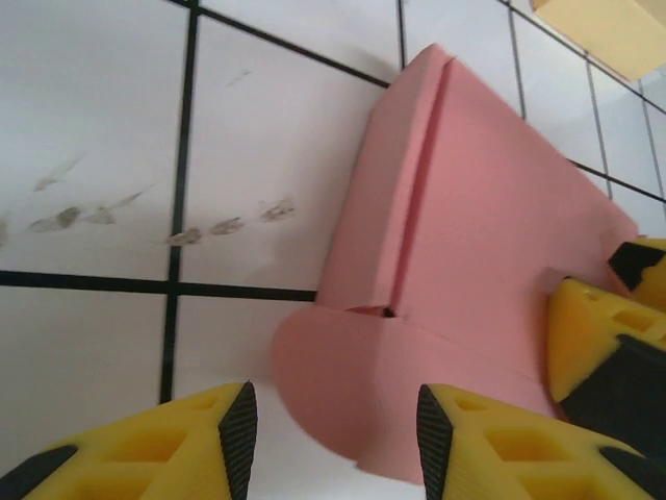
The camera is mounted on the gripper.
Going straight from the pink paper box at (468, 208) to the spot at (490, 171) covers 2.1 cm.
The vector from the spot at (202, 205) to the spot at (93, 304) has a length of 4.3 cm.
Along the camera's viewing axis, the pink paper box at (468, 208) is 14.1 cm out.
